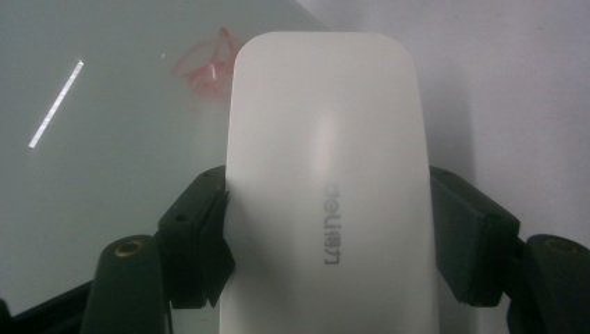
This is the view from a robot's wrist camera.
### Let me know the depth of the eraser at <323, 202>. A rough figure will do.
7cm

### Depth to the surface at <508, 110>, please. A rough figure will do.
12cm

### Distance from the surface at <471, 210> to the surface at <400, 123>? A rough figure will do.
3cm

### checking depth order, the surface at <394, 29> or the surface at <471, 210> nearer the camera?
the surface at <471, 210>

### I need to know if the surface at <400, 123> is closer than 20cm to the camera.
yep

### What's the length of the vector from the surface at <508, 110> to the eraser at <323, 202>? A rough figure will do.
10cm

